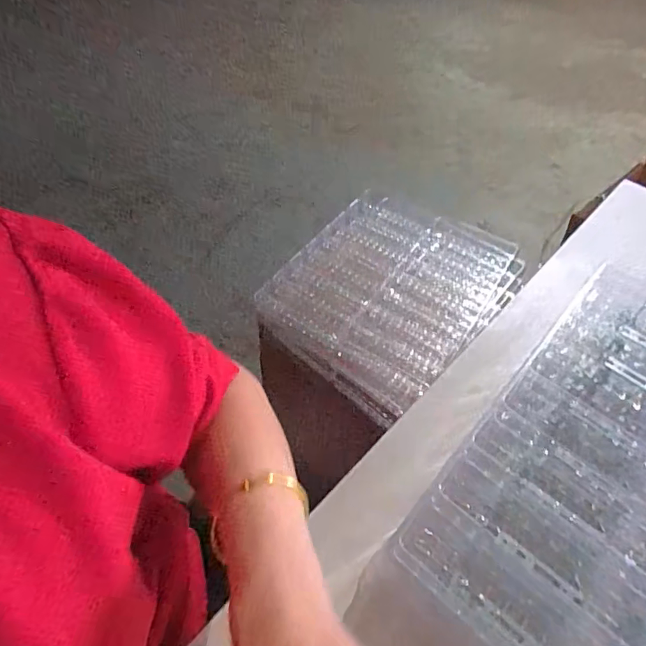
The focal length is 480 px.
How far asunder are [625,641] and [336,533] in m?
0.23

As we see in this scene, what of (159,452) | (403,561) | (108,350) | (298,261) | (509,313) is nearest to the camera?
(108,350)

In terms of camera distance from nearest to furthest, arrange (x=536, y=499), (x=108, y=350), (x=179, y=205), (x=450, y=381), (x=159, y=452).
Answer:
(x=108, y=350) → (x=159, y=452) → (x=536, y=499) → (x=450, y=381) → (x=179, y=205)

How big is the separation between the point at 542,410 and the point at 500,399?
0.242 feet

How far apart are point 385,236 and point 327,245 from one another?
130 mm

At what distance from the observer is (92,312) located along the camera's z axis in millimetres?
253

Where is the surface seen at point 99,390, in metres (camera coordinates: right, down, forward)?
(-0.122, 0.037, 0.262)

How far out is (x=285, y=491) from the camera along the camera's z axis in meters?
0.32

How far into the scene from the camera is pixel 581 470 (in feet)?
1.35

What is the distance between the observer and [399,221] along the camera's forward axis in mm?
1044

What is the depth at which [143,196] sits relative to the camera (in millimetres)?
749

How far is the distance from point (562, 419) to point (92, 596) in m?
0.41

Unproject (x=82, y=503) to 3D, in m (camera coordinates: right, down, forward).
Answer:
(-0.125, 0.094, 0.248)

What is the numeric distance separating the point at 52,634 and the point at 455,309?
0.76m

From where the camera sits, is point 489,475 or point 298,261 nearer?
point 489,475

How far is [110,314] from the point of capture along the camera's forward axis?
10.44 inches

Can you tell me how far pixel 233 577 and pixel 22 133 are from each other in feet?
2.18

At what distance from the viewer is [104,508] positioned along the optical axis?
260 millimetres

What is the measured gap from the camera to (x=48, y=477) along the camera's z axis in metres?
0.23

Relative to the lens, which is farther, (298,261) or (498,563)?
(298,261)

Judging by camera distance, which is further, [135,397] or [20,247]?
[135,397]

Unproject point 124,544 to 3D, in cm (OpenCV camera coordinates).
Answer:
(-11.6, 12.9, 28.0)

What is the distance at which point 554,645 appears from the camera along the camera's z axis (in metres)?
0.33
